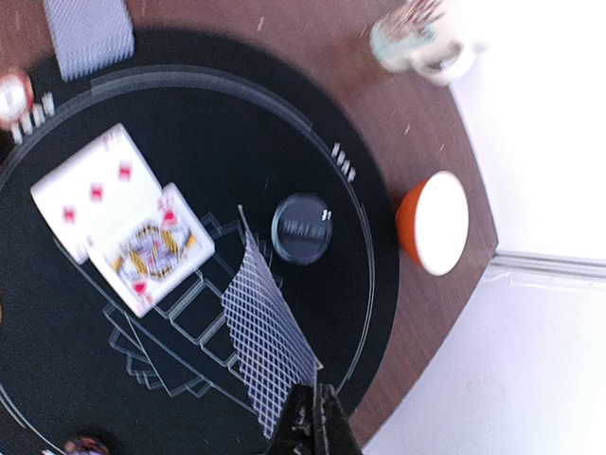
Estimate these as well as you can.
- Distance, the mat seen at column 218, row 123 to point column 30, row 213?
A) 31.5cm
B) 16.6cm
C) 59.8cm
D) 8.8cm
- B
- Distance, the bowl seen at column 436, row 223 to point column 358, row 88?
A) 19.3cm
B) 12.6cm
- A
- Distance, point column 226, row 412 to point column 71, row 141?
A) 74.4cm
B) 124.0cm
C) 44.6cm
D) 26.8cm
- D
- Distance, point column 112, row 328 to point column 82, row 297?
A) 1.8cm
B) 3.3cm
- B
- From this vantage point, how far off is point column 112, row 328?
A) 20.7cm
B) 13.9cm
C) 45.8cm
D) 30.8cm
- A
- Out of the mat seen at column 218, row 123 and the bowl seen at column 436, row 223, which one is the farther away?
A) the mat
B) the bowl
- B
